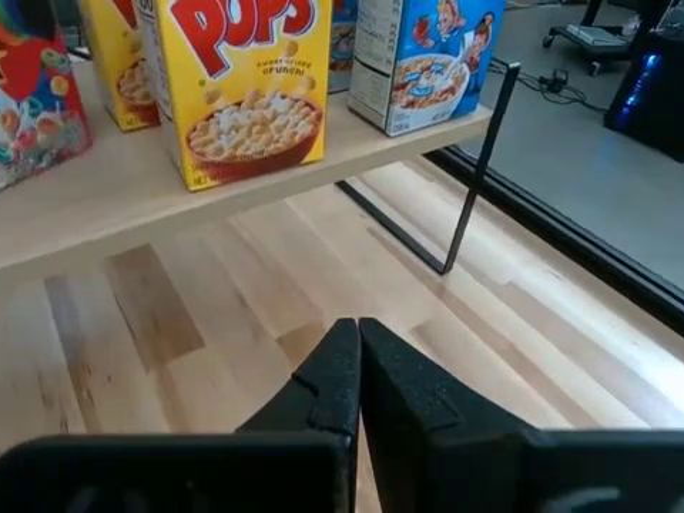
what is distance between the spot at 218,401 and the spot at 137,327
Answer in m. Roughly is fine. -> 0.09 m
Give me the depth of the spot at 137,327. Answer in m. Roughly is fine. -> 0.33 m
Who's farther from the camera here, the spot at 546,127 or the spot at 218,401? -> The spot at 546,127
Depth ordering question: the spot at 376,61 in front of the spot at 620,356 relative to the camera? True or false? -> True
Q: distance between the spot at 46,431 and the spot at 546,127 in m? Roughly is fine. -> 2.82 m
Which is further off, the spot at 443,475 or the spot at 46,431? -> The spot at 46,431
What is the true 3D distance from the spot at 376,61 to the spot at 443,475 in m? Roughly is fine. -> 0.24 m
